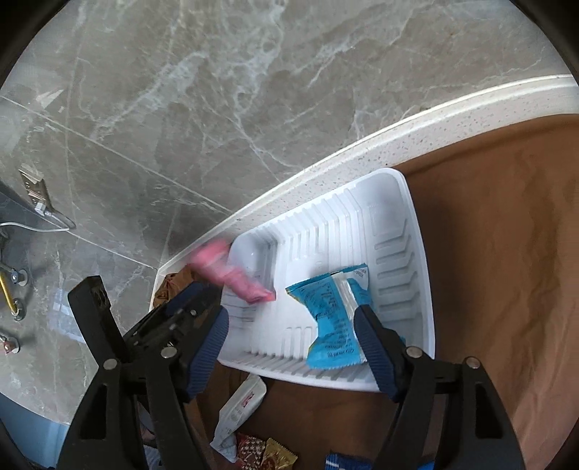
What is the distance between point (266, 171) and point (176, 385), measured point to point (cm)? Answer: 23.3 centimeters
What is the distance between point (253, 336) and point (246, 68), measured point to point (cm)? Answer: 30.5 centimeters
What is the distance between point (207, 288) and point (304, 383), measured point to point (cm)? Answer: 13.5 centimeters
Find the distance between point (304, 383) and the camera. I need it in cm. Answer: 17.4 centimeters
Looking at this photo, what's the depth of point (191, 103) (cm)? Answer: 15.8 centimeters
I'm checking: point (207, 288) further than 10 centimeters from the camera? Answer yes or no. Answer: Yes
